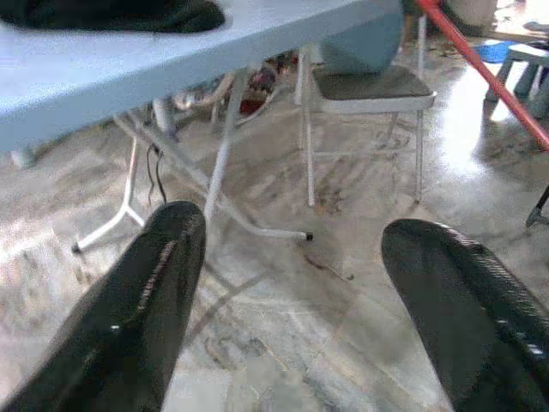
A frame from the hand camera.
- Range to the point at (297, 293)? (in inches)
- 39.8 in
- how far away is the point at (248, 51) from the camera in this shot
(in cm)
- 50.4 cm
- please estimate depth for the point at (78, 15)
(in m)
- 0.523 m
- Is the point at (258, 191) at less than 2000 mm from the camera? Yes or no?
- Yes
